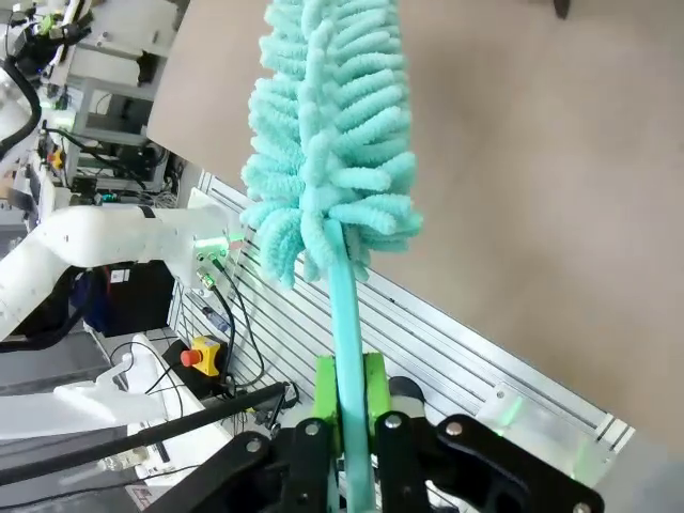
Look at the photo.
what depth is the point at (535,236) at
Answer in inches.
14.0

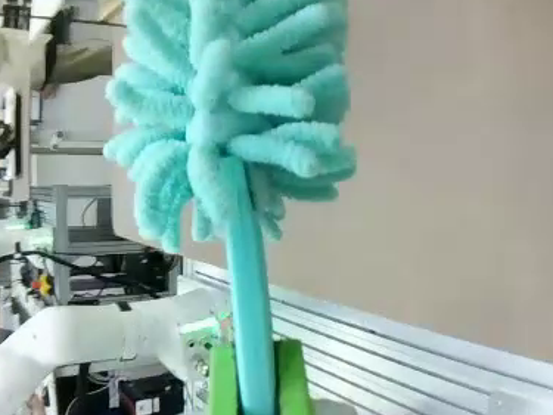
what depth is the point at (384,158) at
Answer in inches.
22.1

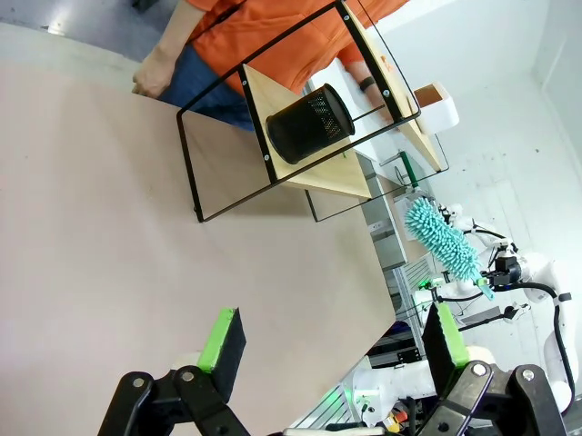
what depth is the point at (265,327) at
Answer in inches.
23.3

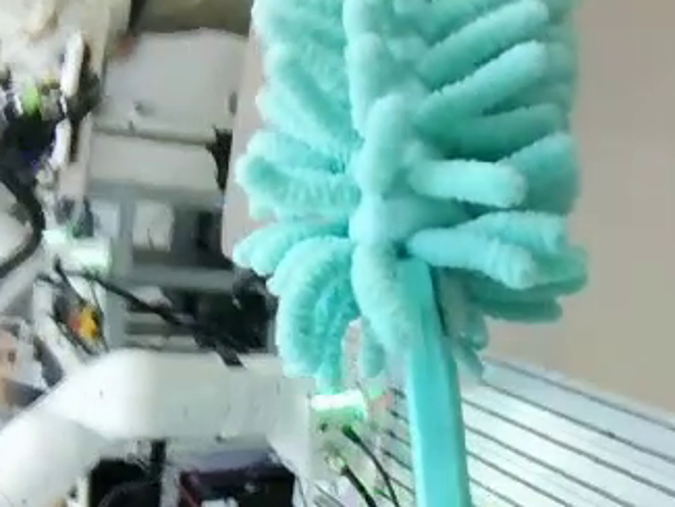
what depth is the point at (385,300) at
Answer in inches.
5.2

